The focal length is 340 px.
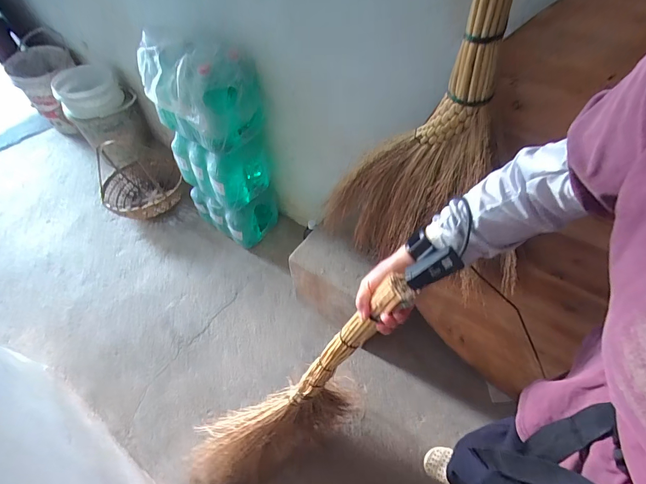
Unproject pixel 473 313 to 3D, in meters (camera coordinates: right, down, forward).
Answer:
(0.432, 0.205, 0.969)

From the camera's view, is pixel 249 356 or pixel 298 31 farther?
pixel 249 356

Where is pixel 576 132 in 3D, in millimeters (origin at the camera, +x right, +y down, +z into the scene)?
(218, -94, 289)

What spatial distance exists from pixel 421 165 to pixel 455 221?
1.027ft

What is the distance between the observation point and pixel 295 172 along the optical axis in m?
1.34

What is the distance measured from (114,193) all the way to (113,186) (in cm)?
3.4

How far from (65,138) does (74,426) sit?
1.60 metres

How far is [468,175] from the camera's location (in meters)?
0.64

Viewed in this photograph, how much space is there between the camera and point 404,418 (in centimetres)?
107.8

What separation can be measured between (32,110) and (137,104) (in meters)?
0.67

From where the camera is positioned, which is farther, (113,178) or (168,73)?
(113,178)

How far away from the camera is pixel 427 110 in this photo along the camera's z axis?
1.09 metres

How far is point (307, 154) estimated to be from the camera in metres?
1.28

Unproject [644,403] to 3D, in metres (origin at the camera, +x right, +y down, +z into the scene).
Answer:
(0.184, 0.092, 0.192)

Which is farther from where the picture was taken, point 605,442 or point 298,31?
point 298,31

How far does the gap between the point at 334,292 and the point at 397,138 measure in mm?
554

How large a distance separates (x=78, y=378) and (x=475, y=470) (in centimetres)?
125.7

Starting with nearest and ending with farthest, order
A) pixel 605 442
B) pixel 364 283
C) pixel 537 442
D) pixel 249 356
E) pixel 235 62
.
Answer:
pixel 605 442
pixel 537 442
pixel 364 283
pixel 235 62
pixel 249 356

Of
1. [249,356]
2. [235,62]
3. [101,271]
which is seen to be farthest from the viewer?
[101,271]

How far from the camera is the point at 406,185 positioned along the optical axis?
765 millimetres

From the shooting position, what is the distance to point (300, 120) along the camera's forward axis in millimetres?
1145

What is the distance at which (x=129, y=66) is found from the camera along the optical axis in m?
1.58

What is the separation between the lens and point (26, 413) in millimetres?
768
